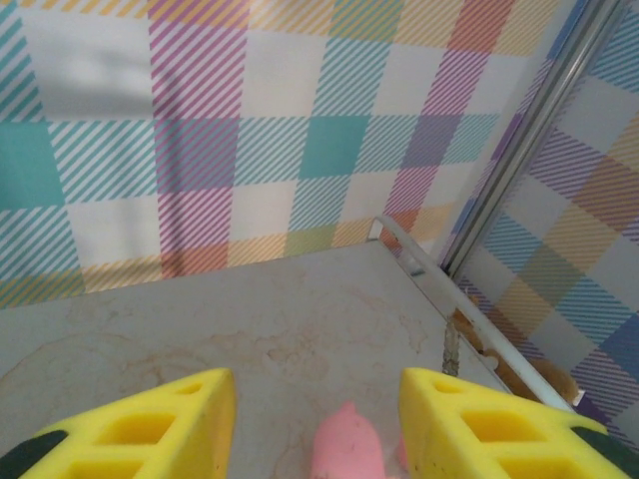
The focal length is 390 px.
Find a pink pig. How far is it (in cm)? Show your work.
Pixel: (346, 448)
Edges: (315, 440), (378, 440)
Span in pixels = 378 - 315 = 63 px
Actual span ≈ 2.6 cm
Depth = focal length · actual span / span in pixels = 390 · 2.6 / 63 = 16.1 cm
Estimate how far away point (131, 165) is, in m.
0.393
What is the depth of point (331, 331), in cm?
23.1
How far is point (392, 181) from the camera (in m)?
0.608
